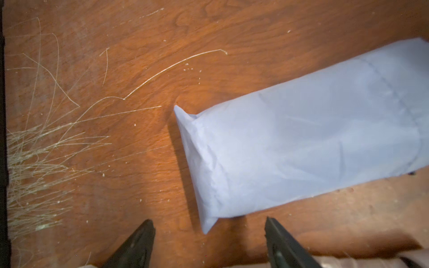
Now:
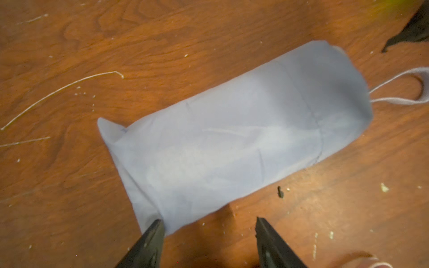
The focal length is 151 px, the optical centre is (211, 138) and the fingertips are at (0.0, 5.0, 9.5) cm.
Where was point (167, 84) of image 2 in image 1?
[270, 58]
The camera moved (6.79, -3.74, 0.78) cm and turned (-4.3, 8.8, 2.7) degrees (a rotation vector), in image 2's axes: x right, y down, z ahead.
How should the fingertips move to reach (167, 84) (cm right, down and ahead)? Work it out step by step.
Same point in image 1: (270, 58)
Lens distortion: small
Without the rotation = (270, 58) rotated by (4.3, -8.8, -2.7) degrees = (243, 45)
Disparity in x = 243 - 167 = 76 px
Pixels from centre = 243 - 211 = 32 px
Depth = (focal length * move right - pixels from centre * move ahead) / disparity = (151 * 6.79 - 32 * 0.78) / 76 = (1025.29 - 24.96) / 76 = 1000.33 / 76 = 13.2 cm
Right of the camera ≈ -3.8 cm
Down from the camera ≈ -4.4 cm
Offset = (right, down, depth) - fingertips = (-3.8, -4.4, 13.2) - (0.0, 5.0, 9.5) = (-3.8, -9.4, 3.7) cm
Between the fingers? no
